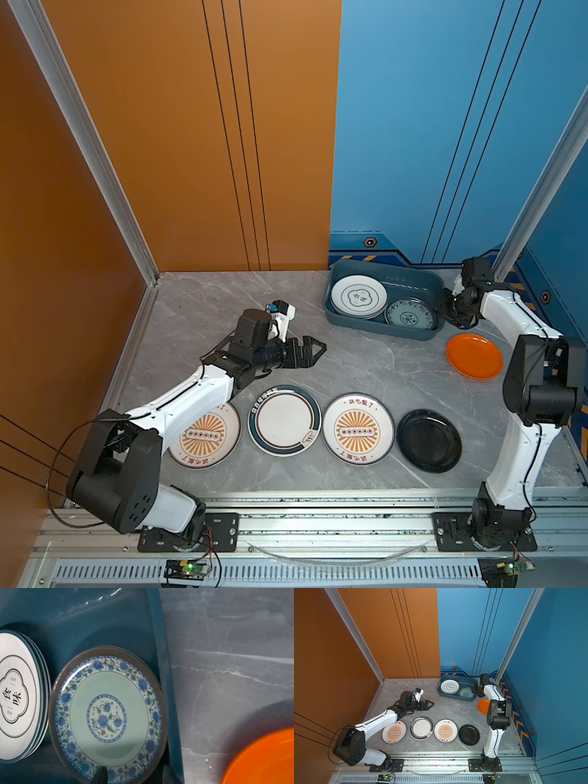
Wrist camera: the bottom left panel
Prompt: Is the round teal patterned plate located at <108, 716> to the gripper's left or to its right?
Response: From what I can see, left.

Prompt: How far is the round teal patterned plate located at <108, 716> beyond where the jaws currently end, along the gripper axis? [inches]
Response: Looks like 3.5 inches.

